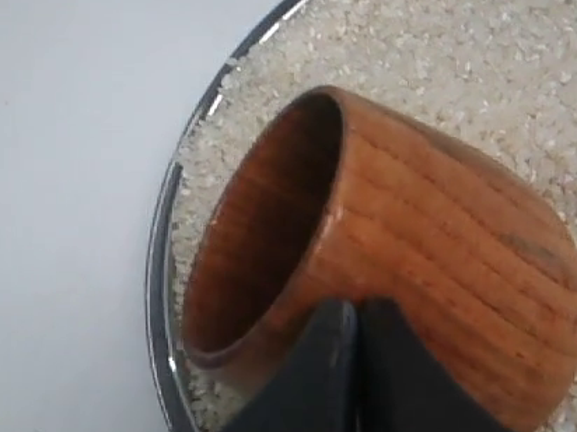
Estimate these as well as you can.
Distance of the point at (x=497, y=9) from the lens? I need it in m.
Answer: around 0.231 meters
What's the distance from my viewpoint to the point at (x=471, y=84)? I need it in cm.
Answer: around 20.8 centimeters
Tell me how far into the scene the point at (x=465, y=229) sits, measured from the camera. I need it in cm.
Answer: around 13.7 centimeters
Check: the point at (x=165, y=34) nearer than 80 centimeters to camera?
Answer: yes
